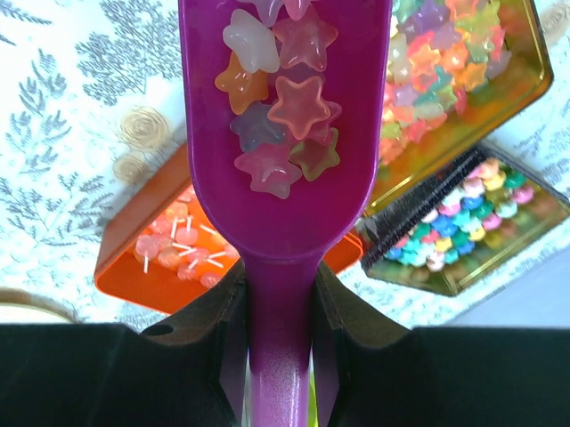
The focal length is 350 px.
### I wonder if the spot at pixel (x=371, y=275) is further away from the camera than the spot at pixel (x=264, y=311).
Yes

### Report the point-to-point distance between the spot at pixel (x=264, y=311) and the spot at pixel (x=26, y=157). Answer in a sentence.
The 3D distance between the spot at pixel (x=264, y=311) and the spot at pixel (x=26, y=157) comes to 26 cm.

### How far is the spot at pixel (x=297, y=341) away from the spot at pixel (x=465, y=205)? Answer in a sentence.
Measured point to point, the spot at pixel (x=297, y=341) and the spot at pixel (x=465, y=205) are 33 cm apart.

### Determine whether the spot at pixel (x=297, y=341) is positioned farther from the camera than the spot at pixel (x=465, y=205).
No

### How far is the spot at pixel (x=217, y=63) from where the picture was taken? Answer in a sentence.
The spot at pixel (x=217, y=63) has a depth from the camera of 10 cm.

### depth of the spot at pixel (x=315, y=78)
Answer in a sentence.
In camera coordinates, the spot at pixel (x=315, y=78) has a depth of 10 cm.

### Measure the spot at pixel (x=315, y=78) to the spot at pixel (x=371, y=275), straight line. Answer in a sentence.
The distance from the spot at pixel (x=315, y=78) to the spot at pixel (x=371, y=275) is 31 cm.

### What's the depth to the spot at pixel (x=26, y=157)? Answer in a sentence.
Measured from the camera, the spot at pixel (x=26, y=157) is 27 cm away.

